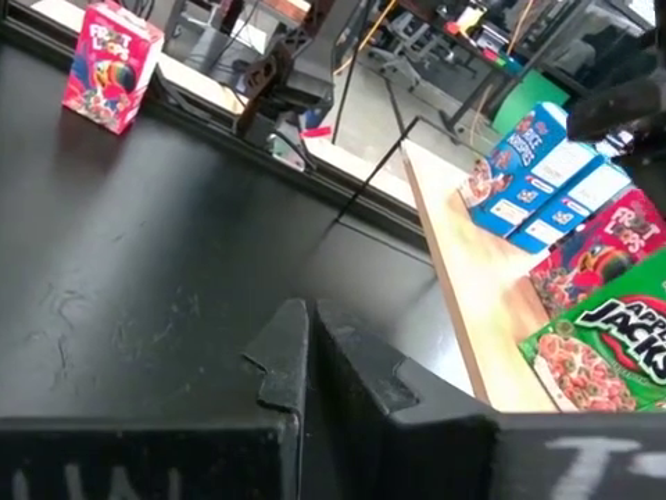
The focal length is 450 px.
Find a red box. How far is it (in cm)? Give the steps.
Pixel: (118, 40)
Edges: (75, 53), (149, 81)
Apparent size = sqrt((149 - 75)^2 + (81 - 53)^2) = 79 px
Real size ≈ 8.0 cm
Depth = focal length * real size / apparent size = 450 * 8.0 / 79 = 45.6 cm
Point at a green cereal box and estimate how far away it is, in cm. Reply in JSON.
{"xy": [620, 356], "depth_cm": 29.4}
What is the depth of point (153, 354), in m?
0.361
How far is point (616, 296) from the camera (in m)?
0.309
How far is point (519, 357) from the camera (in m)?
0.339
